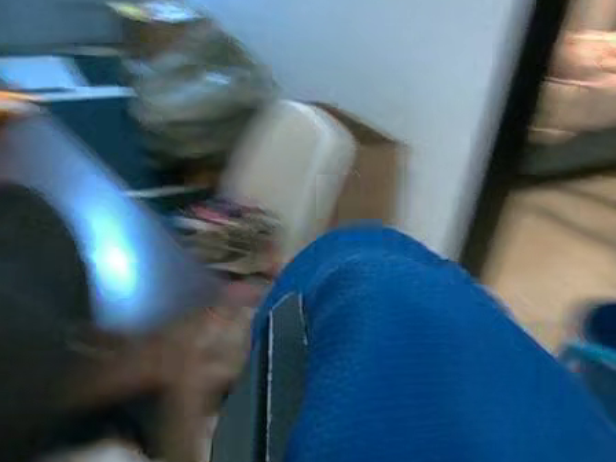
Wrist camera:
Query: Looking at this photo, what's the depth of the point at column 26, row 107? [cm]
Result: 84.1 cm.
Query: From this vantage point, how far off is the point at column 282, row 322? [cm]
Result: 8.4 cm.
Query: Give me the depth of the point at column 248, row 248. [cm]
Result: 80.0 cm.
